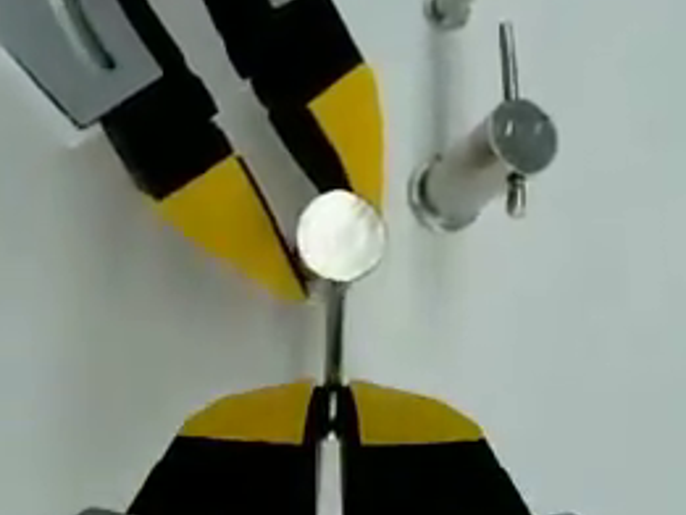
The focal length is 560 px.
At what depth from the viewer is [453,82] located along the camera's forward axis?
7.79 inches

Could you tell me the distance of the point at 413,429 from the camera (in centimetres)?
9.7

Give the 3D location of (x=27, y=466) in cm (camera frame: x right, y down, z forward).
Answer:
(-10.7, 7.9, 16.3)

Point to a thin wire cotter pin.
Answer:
(335, 342)

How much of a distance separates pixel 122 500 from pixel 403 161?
0.154 meters

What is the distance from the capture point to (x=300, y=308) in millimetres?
182

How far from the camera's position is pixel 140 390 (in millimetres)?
172

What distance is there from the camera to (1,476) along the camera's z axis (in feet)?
0.527

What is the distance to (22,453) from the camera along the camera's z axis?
6.41 inches

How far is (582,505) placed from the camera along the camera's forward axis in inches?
7.31

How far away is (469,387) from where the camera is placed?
0.609 feet

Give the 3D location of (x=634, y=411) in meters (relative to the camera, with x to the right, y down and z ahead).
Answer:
(0.113, 0.066, 0.192)

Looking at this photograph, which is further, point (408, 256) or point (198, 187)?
point (408, 256)

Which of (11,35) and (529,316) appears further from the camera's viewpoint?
(529,316)

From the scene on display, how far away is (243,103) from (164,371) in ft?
0.316

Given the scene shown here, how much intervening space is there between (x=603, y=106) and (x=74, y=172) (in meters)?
0.206

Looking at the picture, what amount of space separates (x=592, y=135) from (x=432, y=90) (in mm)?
69
